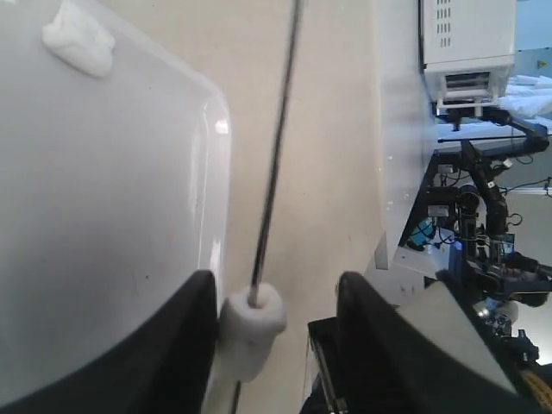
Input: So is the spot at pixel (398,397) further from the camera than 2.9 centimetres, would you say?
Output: yes
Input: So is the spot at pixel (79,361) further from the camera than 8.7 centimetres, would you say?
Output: yes
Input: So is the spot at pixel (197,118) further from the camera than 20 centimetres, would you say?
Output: yes
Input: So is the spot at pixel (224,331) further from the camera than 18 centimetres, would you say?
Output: no
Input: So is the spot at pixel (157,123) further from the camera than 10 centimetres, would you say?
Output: yes
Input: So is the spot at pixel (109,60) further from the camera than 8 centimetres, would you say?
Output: yes
